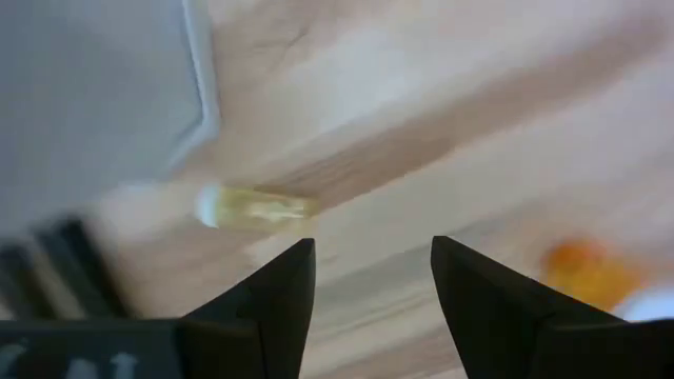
After mirroring the image left-to-right, would the pale bottle seen at (253, 206) sit to the right or left of the orange bottle seen at (590, 271)?
A) right
B) left
Answer:
A
After a 180-degree roll of the camera about its lens axis, is the pale bottle seen at (253, 206) pictured to the left or right of the orange bottle seen at (590, 271)?
A) left
B) right
Answer:
B
